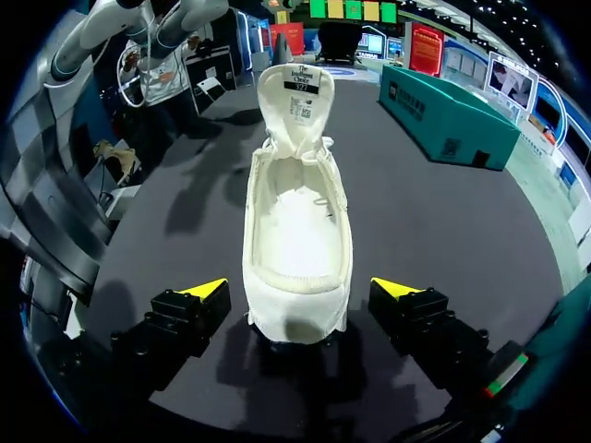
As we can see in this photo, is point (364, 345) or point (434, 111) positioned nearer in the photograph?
point (364, 345)

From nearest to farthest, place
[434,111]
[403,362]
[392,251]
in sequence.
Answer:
[403,362] → [392,251] → [434,111]

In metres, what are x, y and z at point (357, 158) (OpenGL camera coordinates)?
(0.103, 0.096, -0.328)

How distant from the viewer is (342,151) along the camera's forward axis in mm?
344

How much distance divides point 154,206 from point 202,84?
6.567ft

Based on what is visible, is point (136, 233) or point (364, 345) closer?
point (364, 345)

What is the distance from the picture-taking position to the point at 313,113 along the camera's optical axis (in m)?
0.160

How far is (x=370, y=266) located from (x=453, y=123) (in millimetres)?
306

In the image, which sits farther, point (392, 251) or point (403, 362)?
point (392, 251)

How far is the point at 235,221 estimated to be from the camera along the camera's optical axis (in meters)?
0.249

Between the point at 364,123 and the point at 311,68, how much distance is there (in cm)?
33.7

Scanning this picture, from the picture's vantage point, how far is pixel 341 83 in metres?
0.718

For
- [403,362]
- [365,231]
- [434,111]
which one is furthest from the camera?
[434,111]

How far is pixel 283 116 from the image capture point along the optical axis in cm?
16.7

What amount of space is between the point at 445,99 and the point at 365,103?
33.1cm

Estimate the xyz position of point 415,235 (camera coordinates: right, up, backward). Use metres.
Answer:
(0.148, -0.030, -0.219)

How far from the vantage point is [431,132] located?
30.7 centimetres

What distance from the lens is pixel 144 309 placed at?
0.164 m

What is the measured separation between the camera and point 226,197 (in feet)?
0.915

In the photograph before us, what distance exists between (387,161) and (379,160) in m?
0.014

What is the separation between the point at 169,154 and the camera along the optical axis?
395 mm

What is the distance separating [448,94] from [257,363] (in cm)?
87.1

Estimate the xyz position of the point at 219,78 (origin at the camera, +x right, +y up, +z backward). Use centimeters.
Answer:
(-95.4, 158.5, -179.0)
